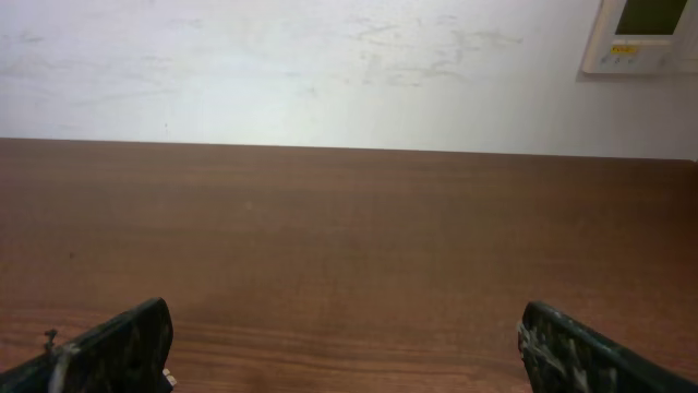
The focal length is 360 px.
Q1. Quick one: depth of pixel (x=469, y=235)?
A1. 412 mm.

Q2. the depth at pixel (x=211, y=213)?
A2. 444 mm.

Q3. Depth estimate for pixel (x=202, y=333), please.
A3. 290 mm.

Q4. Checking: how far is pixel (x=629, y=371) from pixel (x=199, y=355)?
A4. 283 mm.

